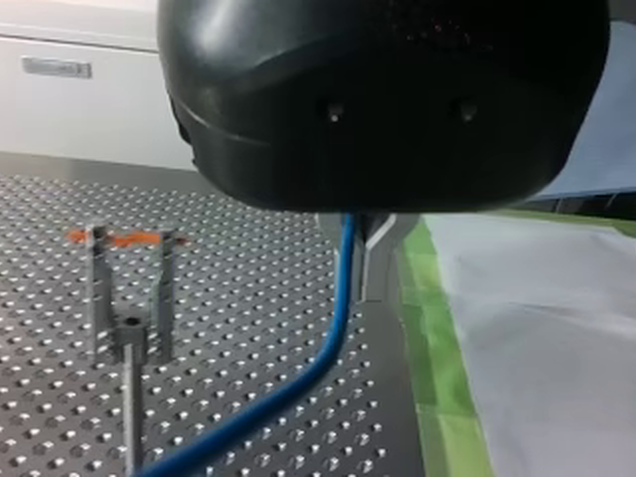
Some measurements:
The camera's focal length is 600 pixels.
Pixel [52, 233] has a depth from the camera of 21 inches.
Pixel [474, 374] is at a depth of 17 inches.
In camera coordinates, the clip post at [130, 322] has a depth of 10 inches.
